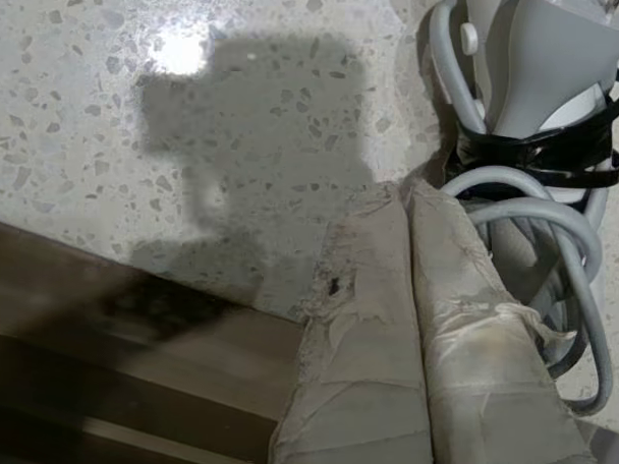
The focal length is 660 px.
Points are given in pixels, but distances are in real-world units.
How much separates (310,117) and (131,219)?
0.069m

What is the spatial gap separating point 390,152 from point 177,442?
0.620 m

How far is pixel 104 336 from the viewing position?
82.0 centimetres

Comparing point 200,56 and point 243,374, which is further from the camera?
point 243,374

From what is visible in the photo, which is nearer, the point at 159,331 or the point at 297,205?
the point at 297,205

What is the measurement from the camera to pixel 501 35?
188 millimetres

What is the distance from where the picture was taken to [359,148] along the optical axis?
0.756 feet

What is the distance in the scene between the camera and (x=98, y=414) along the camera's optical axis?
750 millimetres

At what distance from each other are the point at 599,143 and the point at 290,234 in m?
0.105

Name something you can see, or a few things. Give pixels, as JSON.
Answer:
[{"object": "loose cord", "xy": [570, 263]}]

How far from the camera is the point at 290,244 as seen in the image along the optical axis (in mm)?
233

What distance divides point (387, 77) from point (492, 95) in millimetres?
46

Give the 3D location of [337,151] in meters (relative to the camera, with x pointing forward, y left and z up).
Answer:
(0.230, -0.010, 0.028)

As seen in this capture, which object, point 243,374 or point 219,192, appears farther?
point 243,374

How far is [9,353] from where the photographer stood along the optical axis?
0.781 metres

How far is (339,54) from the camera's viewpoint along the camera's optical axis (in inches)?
8.83

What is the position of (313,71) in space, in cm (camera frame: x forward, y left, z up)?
(22.4, -0.2, 5.4)

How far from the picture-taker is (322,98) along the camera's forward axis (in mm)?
226
